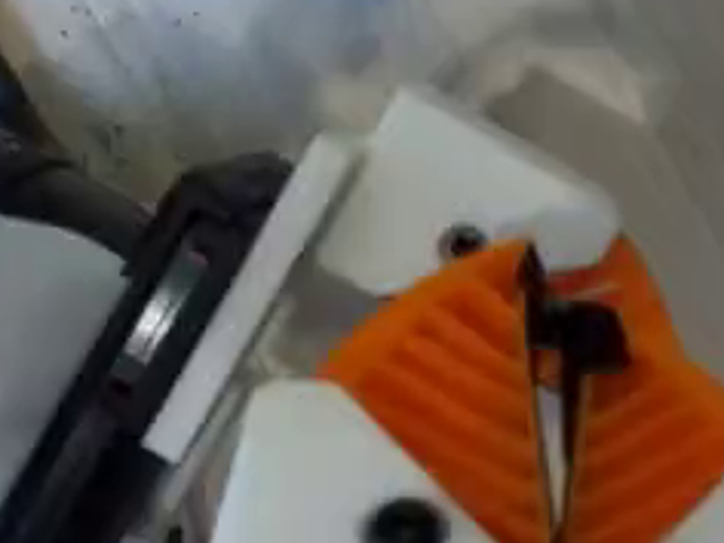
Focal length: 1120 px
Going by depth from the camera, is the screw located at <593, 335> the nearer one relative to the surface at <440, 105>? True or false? True
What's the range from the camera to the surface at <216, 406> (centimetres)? 22.9 centimetres from the camera.
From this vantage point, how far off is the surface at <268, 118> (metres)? About 0.413 metres from the camera.
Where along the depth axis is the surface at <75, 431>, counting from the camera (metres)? It's 0.230 metres away.
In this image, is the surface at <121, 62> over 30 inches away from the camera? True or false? False
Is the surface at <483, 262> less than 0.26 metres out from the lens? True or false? True
